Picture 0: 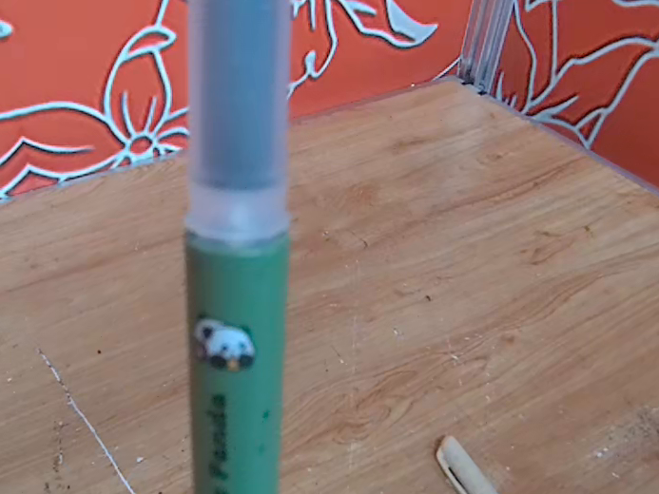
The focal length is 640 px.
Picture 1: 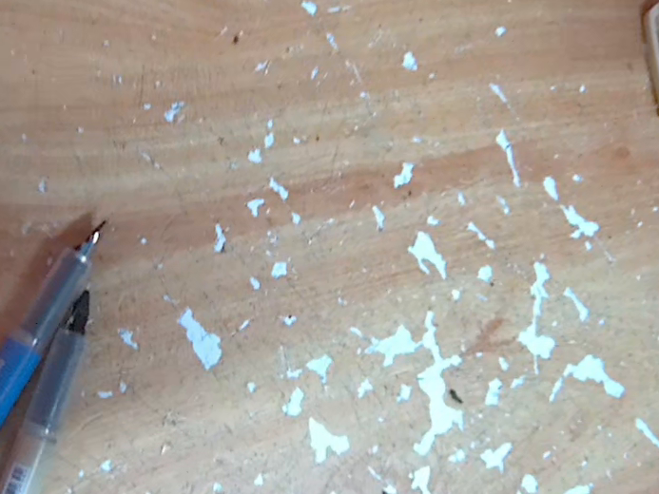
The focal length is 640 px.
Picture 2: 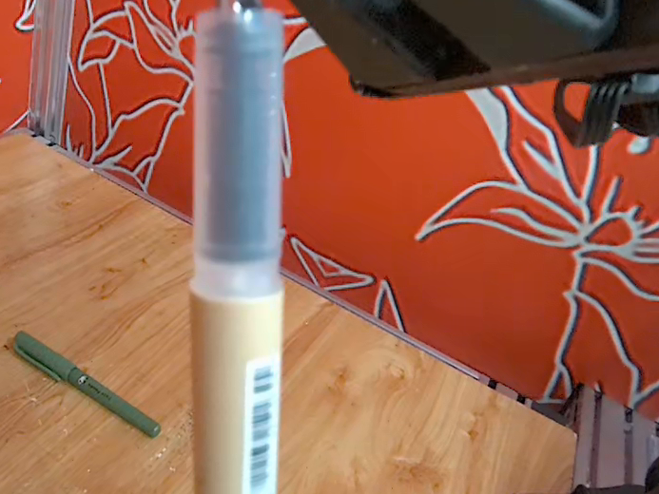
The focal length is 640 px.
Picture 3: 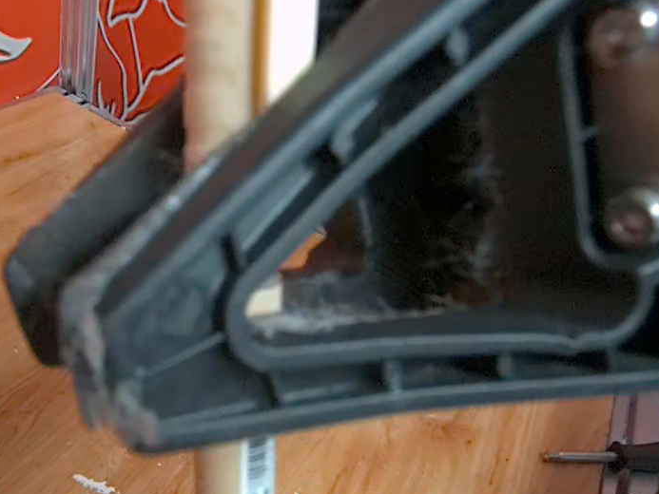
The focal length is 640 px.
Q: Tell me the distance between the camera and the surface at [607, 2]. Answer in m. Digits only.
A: 0.079
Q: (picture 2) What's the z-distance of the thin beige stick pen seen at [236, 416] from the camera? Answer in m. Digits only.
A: 0.074
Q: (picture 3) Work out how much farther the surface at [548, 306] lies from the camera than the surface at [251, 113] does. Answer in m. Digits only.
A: 0.020
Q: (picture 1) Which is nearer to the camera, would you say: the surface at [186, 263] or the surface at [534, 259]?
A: surface at [186, 263]
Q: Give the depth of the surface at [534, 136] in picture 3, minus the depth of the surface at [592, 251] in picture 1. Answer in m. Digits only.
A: -0.211
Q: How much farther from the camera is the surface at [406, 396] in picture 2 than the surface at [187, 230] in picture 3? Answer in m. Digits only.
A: 0.530
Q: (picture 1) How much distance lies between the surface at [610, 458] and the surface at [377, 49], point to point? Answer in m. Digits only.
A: 0.184
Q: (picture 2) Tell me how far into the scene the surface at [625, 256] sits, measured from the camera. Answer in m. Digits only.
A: 0.660
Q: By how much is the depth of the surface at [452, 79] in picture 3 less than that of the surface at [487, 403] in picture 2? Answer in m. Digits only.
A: 0.554
